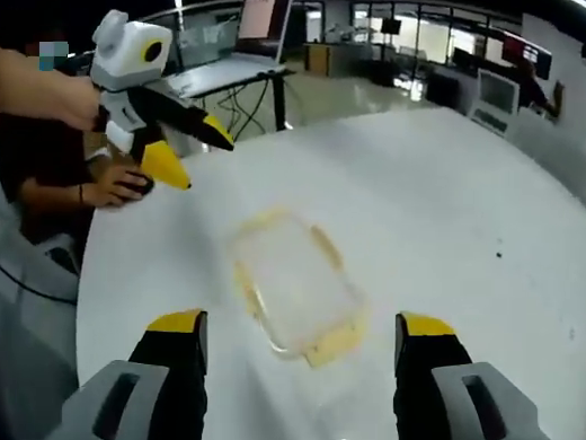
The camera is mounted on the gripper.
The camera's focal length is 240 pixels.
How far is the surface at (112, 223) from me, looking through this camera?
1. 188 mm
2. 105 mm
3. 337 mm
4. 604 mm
3. 337 mm
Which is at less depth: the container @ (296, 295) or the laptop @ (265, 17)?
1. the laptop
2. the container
2. the container
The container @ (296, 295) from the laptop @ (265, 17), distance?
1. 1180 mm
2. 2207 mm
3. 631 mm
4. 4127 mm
3. 631 mm
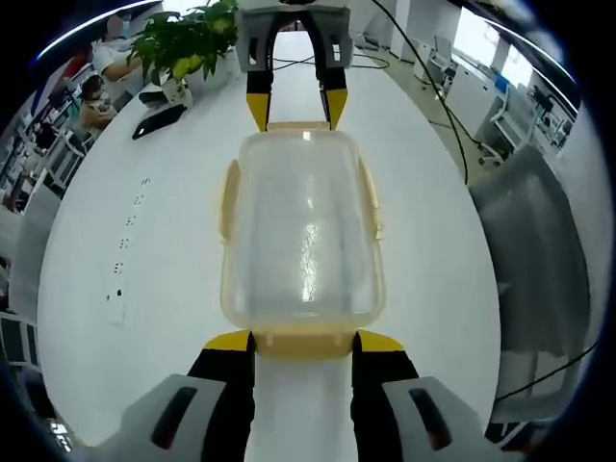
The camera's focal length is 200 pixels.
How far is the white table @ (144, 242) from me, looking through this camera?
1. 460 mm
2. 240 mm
2. 240 mm
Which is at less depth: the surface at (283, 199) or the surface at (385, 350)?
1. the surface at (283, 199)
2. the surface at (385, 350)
2. the surface at (385, 350)
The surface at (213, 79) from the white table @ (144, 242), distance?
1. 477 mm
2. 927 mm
1. 477 mm
